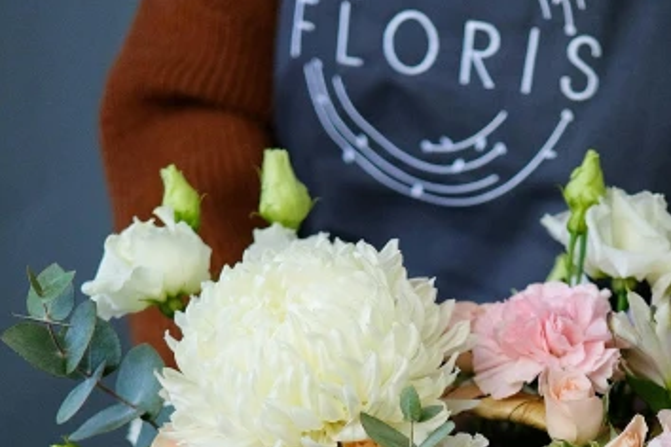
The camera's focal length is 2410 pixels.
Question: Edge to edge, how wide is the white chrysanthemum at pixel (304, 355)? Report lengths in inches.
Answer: It measures about 4.6 inches.

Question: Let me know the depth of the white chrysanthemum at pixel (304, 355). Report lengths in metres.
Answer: The depth is 0.952 metres.

